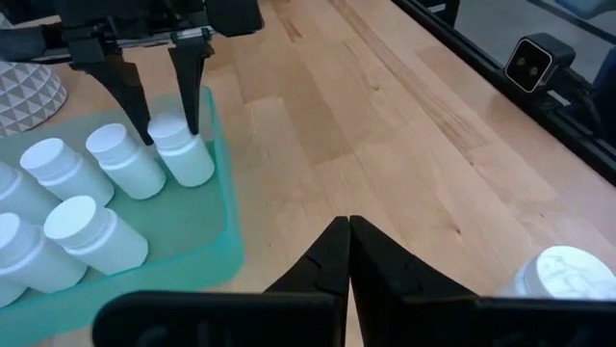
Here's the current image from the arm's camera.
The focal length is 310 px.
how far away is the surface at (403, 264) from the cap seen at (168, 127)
around 0.250 m
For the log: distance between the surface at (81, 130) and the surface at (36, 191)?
around 0.068 m
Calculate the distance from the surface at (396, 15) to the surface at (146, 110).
around 0.400 m
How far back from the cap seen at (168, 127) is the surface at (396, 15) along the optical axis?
around 0.219 m
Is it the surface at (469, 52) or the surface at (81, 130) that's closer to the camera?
the surface at (81, 130)
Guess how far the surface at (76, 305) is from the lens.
around 0.205 m
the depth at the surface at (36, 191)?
around 0.287 m
